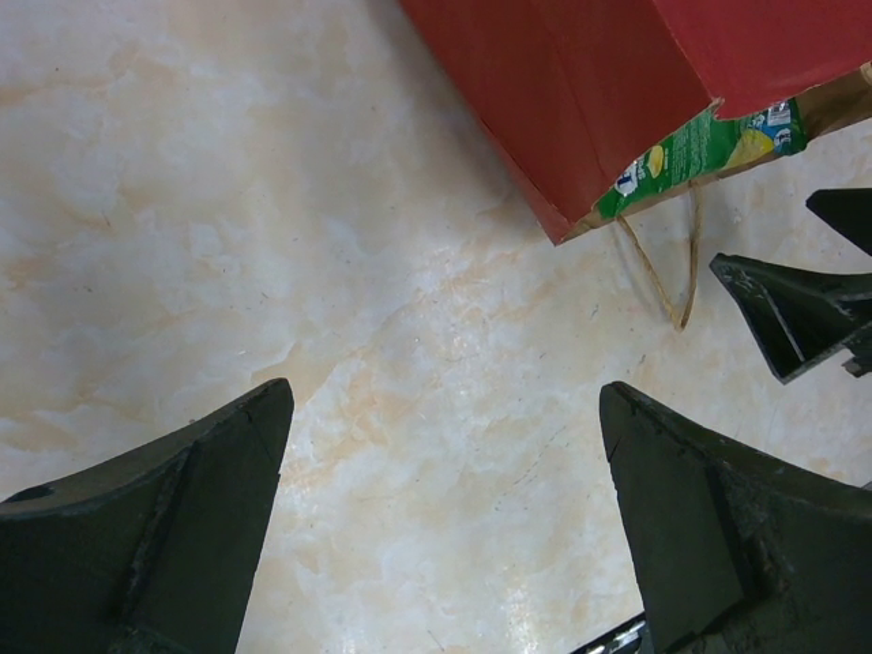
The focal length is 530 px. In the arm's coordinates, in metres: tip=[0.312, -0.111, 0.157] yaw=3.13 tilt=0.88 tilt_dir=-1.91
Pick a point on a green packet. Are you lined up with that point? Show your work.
Green packet: at (710, 143)
Going straight down, the gripper lands at: (353, 352)
Gap right in the picture ≈ 0.211 m
Gap up in the picture ≈ 0.120 m
Picture right, in the arm's axes = (cos(yaw), sin(yaw)) = (cos(3.13), sin(3.13)) = (-1.000, 0.012)
Picture up, in the arm's axes = (-sin(yaw), cos(yaw)) = (-0.012, -1.000)
Move = gap right × picture right + gap up × picture up = 0.211 × (-1.000, 0.012) + 0.120 × (-0.012, -1.000) = (-0.212, -0.117) m
New position = tip + move = (0.312, -0.111) + (-0.212, -0.117) = (0.100, -0.228) m
Distance to move = √((-0.212)² + (-0.117)²) = 0.242 m
Lined up (within 0.02 m)? 0.242 ≥ 0.02, so no
